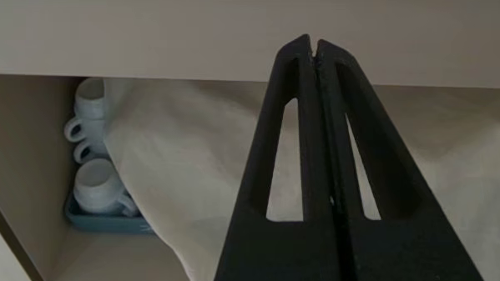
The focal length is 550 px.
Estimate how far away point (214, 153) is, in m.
0.692
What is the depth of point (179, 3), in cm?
38.8
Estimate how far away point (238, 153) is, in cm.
69.5
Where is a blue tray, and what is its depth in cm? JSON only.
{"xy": [112, 224], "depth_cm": 76.4}
